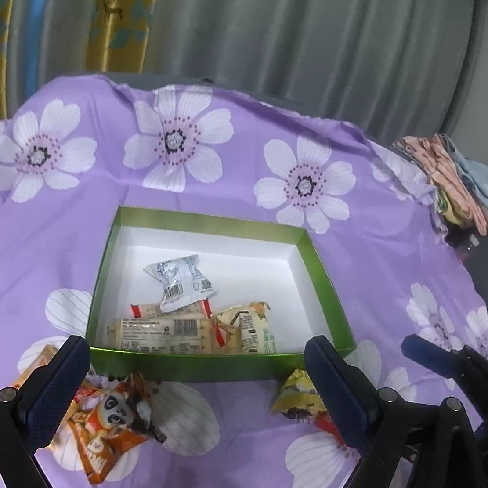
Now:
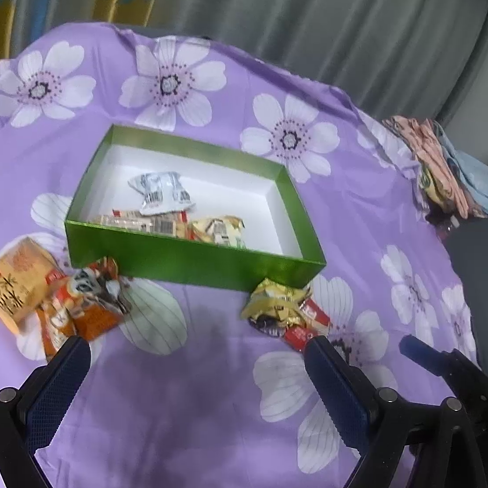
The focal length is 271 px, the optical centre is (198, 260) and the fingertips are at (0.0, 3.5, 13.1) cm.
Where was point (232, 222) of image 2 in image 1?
[257, 311]
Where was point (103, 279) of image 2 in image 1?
[132, 400]
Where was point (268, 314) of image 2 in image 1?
[299, 408]
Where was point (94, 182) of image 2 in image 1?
[108, 275]
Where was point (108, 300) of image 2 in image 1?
[142, 429]
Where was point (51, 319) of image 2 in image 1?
[87, 444]
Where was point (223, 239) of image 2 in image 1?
[250, 334]
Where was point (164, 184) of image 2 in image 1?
[182, 275]
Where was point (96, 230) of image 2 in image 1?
[120, 354]
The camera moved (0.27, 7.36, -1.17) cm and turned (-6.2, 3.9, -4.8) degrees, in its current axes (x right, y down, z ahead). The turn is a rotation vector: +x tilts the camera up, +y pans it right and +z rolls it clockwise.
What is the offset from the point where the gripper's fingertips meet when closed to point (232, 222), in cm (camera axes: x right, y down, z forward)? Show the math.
Same point in image 1: (257, 311)
Lens distortion: small
Without the rotation = (257, 311) rotated by (6.2, -3.9, 4.8) degrees = (234, 285)
Shift in y = 285 - 222 = 63 px
Pixels from centre = 285 - 260 = 25 px
Depth = (focal length * move down - pixels from centre * move ahead) / shift = (271 * 7.36 - 25 * (-1.17)) / 63 = (1994.56 - (-29.25)) / 63 = 2023.81 / 63 = 32.1 cm
Right of the camera = (x - centre x) * depth / focal length = (232 - 198) * 32.1 / 271 = 4.0 cm
Down from the camera = (y - centre y) * depth / focal length = (222 - 260) * 32.1 / 271 = -4.5 cm
Offset = (right, down, depth) - fingertips = (4.0, -4.5, 32.1) - (0.0, 3.5, 13.1) = (4.0, -8.0, 19.0) cm
Would closing now pinch that exact spot? no
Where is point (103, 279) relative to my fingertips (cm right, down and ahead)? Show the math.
Same point in image 1: (132, 400)
Lens distortion: too large to triangulate
Depth by eye ~ 21.8 cm
Right of the camera ~ -8.0 cm
Down from the camera ~ 1.6 cm
Offset = (right, down, depth) - fingertips = (-8.0, 1.6, 21.8) - (0.0, 3.5, 13.1) = (-8.0, -1.9, 8.7) cm
Would closing now pinch that exact spot? no
